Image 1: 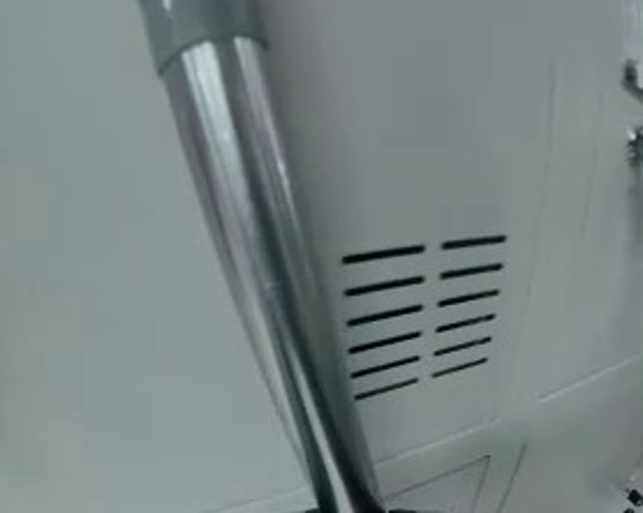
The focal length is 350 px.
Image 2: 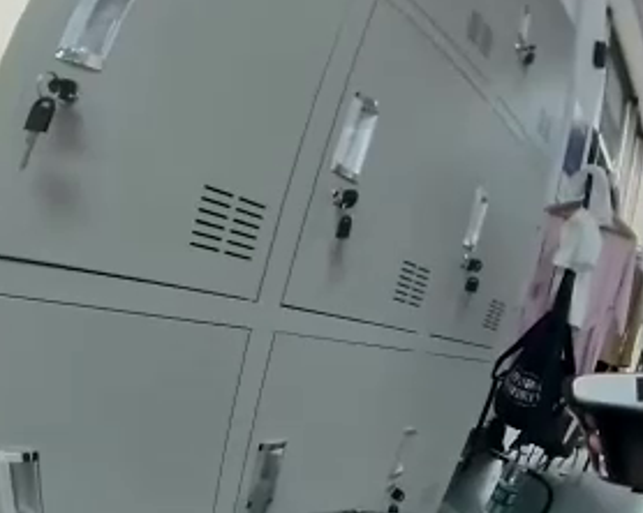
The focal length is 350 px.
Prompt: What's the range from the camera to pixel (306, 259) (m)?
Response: 0.380 metres

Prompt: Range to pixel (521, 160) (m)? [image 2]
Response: 0.621 metres

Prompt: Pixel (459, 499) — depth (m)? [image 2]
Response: 1.052 metres

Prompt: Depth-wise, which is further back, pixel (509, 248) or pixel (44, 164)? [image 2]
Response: pixel (509, 248)

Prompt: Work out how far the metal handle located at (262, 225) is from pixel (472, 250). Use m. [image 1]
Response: 0.078 metres

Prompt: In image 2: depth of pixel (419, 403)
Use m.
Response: 0.537 metres

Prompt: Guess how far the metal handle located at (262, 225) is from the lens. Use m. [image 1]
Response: 0.080 metres

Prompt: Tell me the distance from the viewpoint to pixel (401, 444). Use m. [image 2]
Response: 0.525 metres

